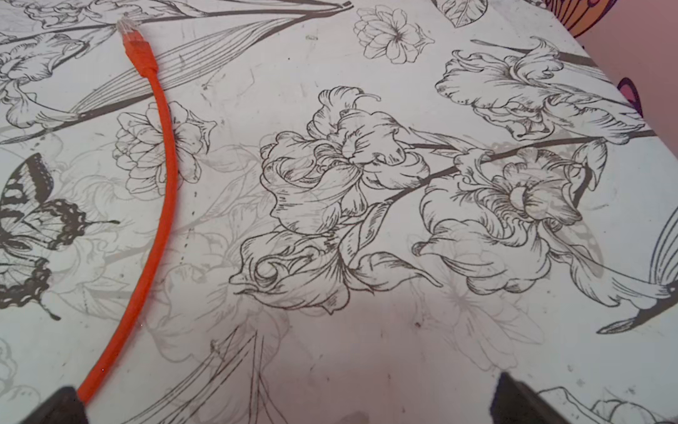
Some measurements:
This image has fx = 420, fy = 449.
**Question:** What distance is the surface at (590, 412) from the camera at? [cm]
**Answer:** ~18.4 cm

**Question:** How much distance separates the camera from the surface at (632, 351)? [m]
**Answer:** ~0.201 m

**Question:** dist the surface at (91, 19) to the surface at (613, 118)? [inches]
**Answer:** ~13.8 in

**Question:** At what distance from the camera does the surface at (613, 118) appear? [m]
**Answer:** ~0.284 m

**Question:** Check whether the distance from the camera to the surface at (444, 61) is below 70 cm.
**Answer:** yes

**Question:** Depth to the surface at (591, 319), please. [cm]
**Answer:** ~20.6 cm

